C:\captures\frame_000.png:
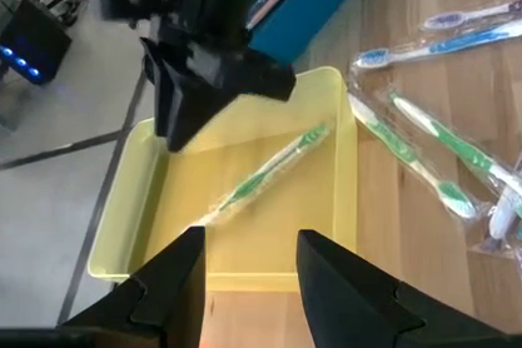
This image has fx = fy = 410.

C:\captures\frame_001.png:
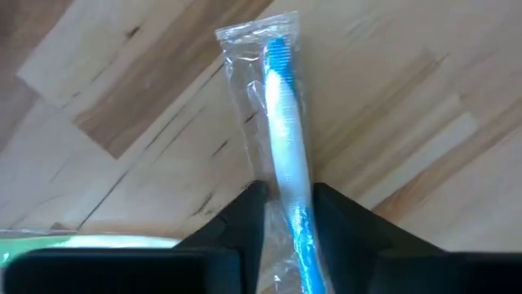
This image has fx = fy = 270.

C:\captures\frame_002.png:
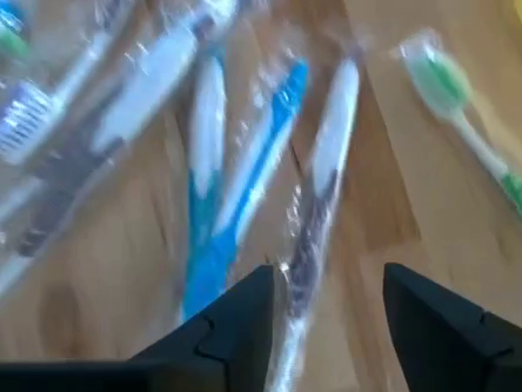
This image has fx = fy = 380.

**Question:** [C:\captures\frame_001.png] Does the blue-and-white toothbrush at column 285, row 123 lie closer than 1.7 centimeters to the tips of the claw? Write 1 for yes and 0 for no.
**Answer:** 0

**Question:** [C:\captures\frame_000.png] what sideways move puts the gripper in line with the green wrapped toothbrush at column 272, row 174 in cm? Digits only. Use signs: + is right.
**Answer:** 4.2

